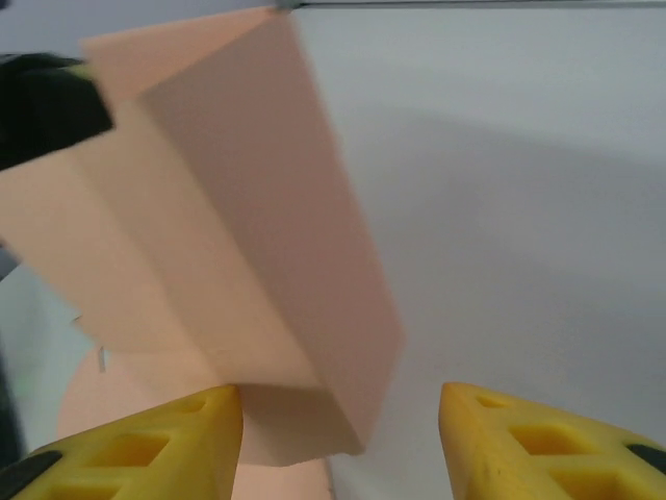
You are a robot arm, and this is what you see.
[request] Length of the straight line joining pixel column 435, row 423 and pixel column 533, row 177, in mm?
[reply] That's roughly 208 mm.
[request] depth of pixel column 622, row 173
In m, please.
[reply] It's 0.299 m away.
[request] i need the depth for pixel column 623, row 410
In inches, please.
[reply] Around 8.6 in.
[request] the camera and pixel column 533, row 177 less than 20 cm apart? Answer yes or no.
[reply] no
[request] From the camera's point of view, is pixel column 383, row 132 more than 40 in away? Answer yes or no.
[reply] no
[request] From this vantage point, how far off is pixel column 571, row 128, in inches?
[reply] Maybe 13.4 in.
